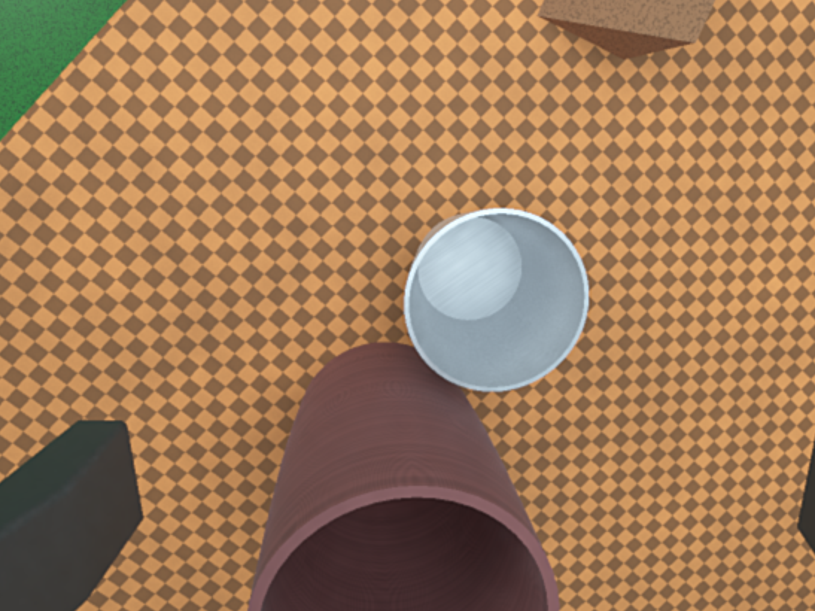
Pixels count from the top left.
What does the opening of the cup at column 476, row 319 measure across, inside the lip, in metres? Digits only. 0.094
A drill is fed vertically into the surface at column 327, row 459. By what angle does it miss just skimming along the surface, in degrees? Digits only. 0
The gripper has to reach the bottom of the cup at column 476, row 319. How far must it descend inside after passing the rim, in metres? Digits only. 0.090
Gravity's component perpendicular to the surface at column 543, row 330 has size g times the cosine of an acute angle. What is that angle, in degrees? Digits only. 82
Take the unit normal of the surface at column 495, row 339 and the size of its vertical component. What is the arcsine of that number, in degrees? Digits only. 9
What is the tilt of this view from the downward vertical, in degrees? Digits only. 15
